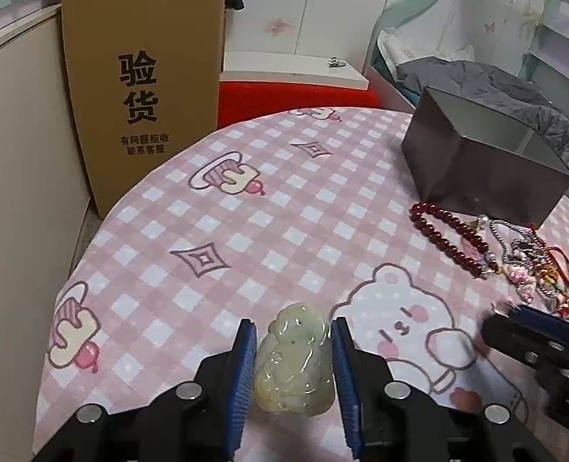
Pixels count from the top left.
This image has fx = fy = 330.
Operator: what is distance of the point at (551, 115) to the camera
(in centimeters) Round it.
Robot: 85
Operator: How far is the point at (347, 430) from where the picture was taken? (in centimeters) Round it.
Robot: 7
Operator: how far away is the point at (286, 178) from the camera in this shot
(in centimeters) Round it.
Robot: 25
